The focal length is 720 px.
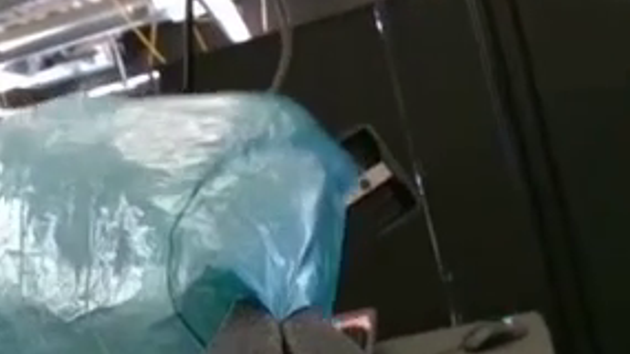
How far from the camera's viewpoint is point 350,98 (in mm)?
2471

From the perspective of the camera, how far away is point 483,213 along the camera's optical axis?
2.519m

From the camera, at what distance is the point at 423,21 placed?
2.452 metres

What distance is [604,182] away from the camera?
2.200m

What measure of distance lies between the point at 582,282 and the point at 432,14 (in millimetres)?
1891

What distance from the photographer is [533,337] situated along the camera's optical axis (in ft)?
4.617

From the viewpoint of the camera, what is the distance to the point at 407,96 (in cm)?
247.9

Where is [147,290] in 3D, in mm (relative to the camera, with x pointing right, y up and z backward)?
(-28, -19, -116)

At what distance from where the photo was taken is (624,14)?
7.044 ft

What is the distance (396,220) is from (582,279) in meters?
0.343

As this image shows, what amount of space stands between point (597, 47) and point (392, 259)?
92.2 centimetres

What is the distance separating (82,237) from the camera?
125 millimetres

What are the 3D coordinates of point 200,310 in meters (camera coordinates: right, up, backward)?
(-0.018, -0.021, -0.112)

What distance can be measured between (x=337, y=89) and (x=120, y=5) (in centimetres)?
305.6

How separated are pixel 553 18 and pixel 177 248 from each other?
2.193 m

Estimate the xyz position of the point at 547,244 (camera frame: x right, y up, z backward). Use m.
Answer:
(0.204, -0.061, -0.667)

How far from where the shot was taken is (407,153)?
2.489 m
